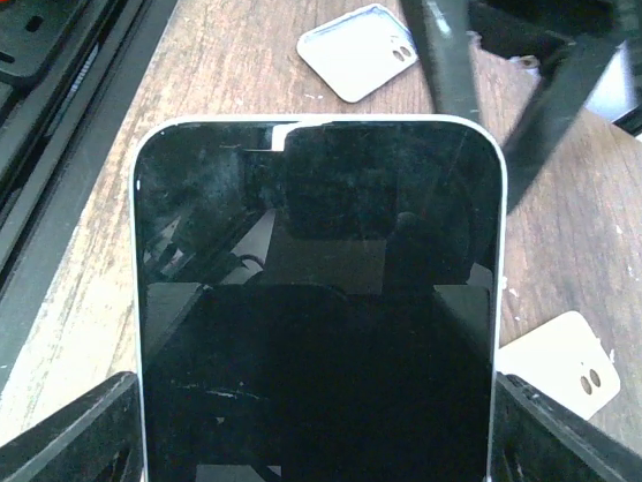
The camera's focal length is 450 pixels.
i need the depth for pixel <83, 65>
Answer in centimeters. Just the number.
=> 29.5
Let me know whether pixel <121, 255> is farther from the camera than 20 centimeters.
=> yes
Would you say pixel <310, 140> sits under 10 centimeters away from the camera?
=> yes
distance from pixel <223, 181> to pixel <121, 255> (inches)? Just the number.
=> 7.7
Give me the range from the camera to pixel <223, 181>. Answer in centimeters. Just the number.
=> 8.1
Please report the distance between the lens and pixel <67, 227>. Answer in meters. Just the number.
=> 0.244
